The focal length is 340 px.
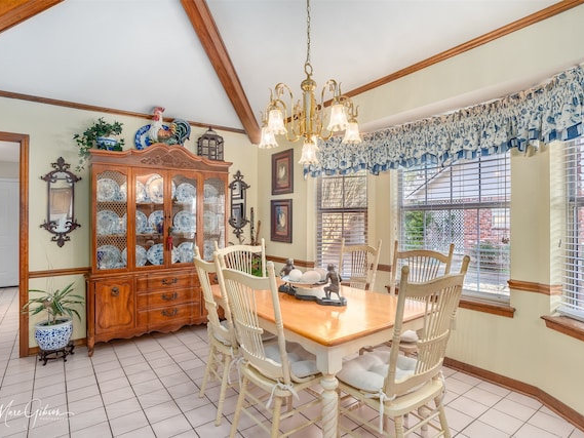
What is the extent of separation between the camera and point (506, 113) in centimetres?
245

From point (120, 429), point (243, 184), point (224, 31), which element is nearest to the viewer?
point (120, 429)

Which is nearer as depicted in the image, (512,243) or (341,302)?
(341,302)

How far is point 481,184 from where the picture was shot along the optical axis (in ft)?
9.49

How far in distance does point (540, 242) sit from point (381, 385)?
66.9 inches

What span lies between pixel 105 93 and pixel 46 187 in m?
1.11

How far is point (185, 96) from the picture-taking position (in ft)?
12.8

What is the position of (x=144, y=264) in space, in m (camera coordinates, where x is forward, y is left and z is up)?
(3.65, 1.57, -0.48)

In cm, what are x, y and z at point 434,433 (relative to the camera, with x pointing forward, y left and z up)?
(210, -89, -134)

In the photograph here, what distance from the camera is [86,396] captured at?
2572 millimetres

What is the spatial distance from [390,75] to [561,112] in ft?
4.52

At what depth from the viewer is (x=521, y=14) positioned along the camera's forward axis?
216 cm

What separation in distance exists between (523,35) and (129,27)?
3108mm

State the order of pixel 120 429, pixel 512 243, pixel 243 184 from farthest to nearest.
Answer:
pixel 243 184 > pixel 512 243 > pixel 120 429

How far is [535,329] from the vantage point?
2.46 m

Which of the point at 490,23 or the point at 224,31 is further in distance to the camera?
the point at 224,31

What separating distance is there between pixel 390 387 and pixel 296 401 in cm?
119

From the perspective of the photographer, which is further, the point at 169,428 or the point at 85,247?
the point at 85,247

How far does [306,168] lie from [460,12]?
2100mm

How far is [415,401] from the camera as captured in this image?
65.5 inches

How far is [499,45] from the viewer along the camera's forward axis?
91.2 inches

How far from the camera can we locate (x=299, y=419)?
7.46 feet

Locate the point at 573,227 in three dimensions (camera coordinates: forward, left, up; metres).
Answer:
(2.32, -1.97, -0.06)
